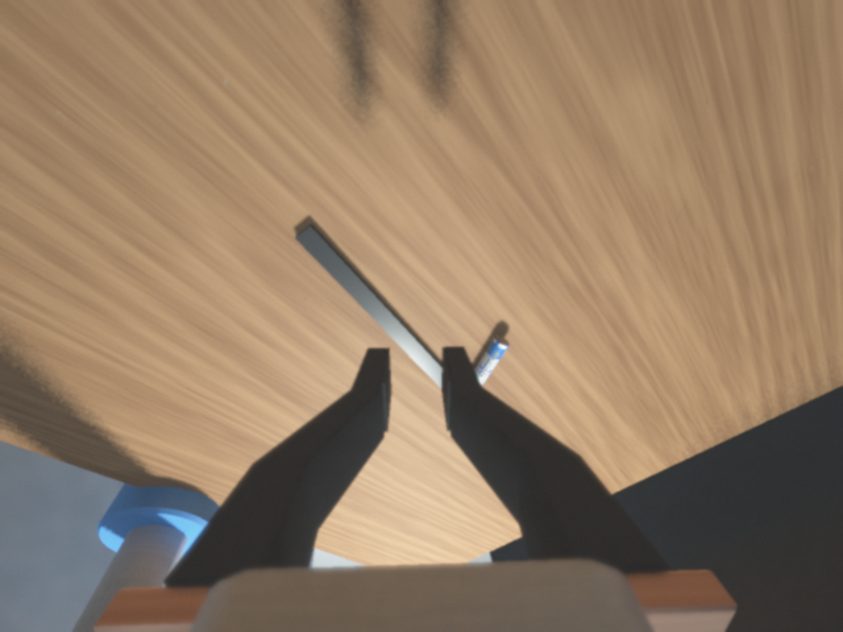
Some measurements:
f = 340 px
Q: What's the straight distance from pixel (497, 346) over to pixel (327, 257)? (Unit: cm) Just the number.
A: 12.1
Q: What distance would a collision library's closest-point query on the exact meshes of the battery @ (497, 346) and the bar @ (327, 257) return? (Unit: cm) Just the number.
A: 0.6
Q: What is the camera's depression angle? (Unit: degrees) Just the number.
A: 56
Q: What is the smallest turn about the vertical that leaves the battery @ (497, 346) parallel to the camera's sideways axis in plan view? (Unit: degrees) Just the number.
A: 68
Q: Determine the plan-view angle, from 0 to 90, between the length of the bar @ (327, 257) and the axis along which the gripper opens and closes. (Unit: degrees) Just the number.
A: 56
